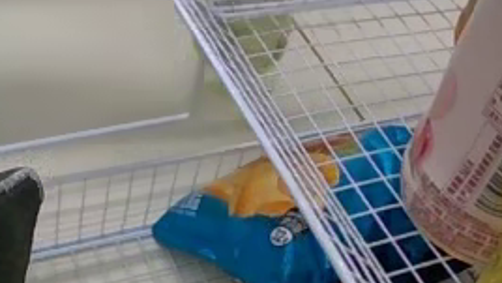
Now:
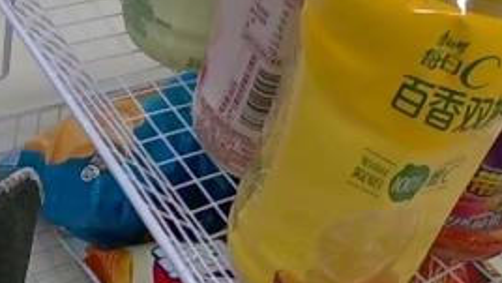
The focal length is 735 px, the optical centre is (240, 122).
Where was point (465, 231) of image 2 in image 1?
out of view
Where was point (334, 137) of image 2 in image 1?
out of view
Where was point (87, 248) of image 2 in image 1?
out of view
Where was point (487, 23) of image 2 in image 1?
out of view
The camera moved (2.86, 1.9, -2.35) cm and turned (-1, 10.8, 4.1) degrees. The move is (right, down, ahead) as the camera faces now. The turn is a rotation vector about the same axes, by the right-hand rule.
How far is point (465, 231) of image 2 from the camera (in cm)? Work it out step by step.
In image 1: out of view, so can't triangulate
Depth by eye: about 25.4 cm
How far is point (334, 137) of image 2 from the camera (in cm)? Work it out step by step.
In image 1: out of view, so can't triangulate
Depth by eye: about 18.5 cm
